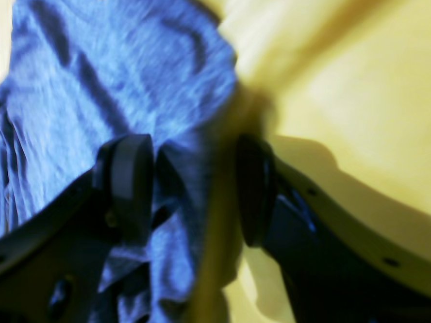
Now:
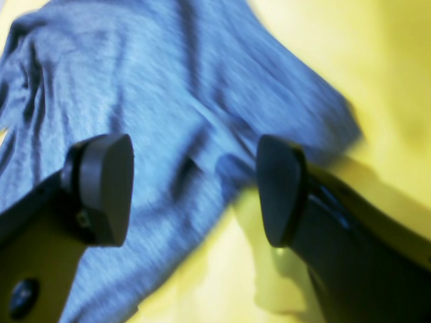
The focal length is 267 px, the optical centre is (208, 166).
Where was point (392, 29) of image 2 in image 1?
out of view
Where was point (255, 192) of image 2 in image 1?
hidden
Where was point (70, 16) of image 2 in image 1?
[15, 74]
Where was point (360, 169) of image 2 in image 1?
hidden
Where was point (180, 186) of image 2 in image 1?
hidden
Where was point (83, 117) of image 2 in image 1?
[41, 150]
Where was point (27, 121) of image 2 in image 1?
[18, 172]
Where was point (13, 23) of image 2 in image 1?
out of view
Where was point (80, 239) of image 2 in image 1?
on the gripper
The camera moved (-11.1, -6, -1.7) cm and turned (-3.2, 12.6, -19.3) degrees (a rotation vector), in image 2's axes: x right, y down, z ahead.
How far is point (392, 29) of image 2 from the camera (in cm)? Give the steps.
In image 1: out of view, so can't triangulate
Estimated depth ≈ 15.2 cm
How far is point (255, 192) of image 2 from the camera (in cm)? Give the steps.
In image 1: hidden, so can't triangulate
Estimated depth ≈ 18.5 cm
